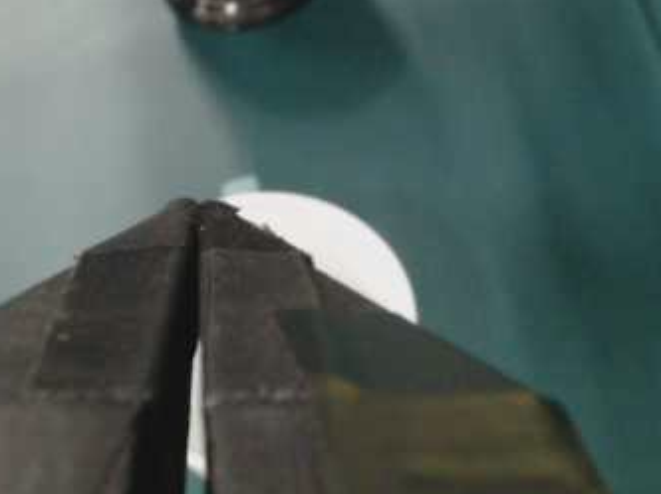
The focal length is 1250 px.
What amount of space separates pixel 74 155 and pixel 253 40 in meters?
0.080

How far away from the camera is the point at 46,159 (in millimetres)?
442

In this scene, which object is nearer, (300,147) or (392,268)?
(392,268)

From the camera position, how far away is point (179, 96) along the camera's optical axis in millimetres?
452

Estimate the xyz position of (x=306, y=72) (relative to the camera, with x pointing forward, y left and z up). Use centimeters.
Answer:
(45.3, 0.9, 6.3)

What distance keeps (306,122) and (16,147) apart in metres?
0.106

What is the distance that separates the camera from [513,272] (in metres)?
0.397

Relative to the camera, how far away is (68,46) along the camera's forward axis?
18.59 inches

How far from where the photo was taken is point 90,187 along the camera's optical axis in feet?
1.419

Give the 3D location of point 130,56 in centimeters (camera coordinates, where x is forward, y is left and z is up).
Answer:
(46.6, 7.6, 7.2)

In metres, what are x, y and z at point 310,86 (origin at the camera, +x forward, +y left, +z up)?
(0.449, 0.007, 0.058)

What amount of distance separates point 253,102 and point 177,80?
0.031m

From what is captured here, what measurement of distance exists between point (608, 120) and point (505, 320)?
87 millimetres

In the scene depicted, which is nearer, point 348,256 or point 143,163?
point 348,256

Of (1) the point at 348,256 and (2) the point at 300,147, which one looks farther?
(2) the point at 300,147

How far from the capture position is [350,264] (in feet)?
1.066

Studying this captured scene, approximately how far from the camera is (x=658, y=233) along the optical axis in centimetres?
40.0

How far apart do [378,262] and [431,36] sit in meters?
0.163

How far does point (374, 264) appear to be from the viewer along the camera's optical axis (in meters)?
0.318

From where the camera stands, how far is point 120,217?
423 millimetres

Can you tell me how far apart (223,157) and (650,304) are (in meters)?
0.151
